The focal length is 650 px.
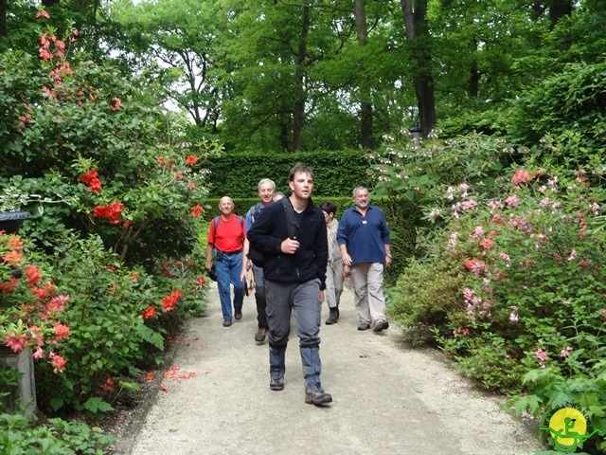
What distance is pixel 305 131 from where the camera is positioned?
3597cm

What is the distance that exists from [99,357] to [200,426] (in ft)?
2.96

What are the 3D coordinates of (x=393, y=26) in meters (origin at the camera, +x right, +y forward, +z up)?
(3.53, 25.30, 7.85)

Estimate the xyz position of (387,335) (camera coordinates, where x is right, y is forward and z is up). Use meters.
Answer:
(1.05, 8.03, -1.33)

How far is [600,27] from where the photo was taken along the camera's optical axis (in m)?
16.0

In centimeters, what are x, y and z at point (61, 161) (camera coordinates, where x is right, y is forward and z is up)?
(-238, 638, 65)

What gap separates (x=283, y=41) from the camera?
3194cm

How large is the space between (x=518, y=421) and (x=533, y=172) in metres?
3.92

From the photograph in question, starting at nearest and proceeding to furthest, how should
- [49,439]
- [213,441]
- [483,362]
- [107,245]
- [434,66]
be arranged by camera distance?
[49,439] < [213,441] < [483,362] < [107,245] < [434,66]

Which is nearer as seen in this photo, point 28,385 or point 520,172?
point 28,385

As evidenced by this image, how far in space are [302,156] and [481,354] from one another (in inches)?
891

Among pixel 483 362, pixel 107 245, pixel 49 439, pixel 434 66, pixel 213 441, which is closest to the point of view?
pixel 49 439

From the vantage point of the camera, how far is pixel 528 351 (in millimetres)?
5469

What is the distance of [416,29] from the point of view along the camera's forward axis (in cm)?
2244

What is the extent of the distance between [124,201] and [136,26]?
19.4m

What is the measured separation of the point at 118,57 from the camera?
23.1m

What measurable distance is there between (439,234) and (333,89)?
2253cm

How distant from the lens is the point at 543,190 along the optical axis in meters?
6.95

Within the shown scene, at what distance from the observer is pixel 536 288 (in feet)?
18.1

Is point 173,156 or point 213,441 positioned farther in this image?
point 173,156

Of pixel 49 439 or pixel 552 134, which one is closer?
pixel 49 439

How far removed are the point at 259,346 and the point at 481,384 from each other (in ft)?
8.84

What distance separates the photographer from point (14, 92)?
245 inches
